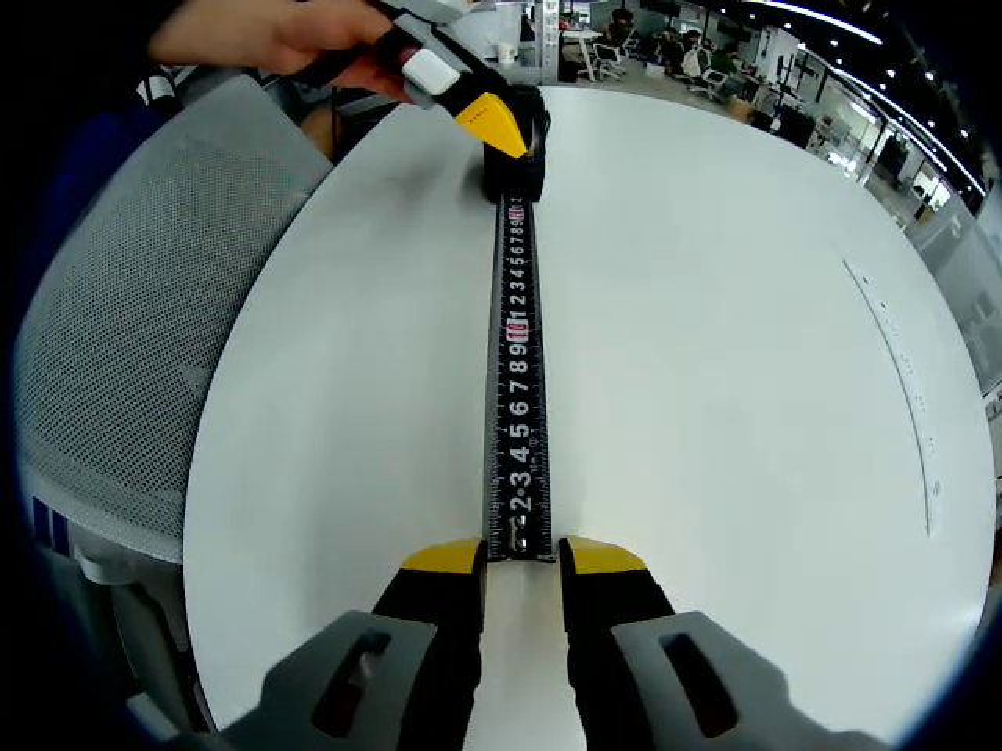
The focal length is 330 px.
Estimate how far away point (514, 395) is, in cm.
13.9
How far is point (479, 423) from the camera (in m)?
0.151
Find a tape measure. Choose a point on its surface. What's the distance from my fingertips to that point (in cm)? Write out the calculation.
Where the fingertips would meet: at (523, 535), depth ≈ 12.5 cm
Tape measure: at (517, 473), depth ≈ 12.4 cm
Forward = object depth - fingertip depth = 12.4 - 12.5 = -0.1 cm
Right of the fingertips ≈ -0.3 cm
Down from the fingertips ≈ -2.7 cm
Straight-line distance = √(forward² + right² + down²) = √((-0.1)² + (-0.3)² + (-2.7)²) = 2.7 cm
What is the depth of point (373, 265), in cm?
20.2
